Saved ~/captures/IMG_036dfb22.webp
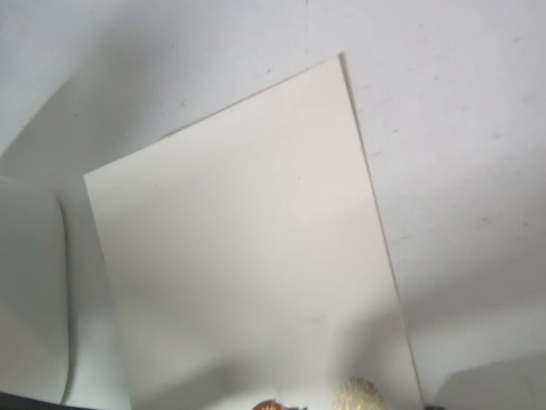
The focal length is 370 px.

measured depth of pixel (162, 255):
175 millimetres
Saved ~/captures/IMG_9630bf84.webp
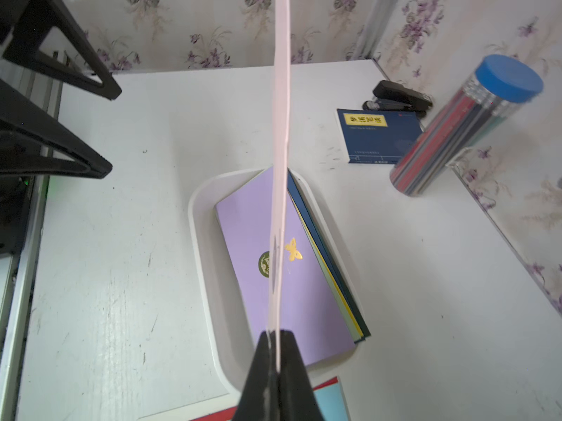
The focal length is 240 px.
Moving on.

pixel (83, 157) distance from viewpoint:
159 millimetres
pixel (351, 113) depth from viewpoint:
515 millimetres
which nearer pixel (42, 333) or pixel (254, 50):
pixel (42, 333)
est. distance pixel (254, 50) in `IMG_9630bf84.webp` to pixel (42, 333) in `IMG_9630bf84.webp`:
640 millimetres
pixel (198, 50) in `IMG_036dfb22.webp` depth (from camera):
169 millimetres
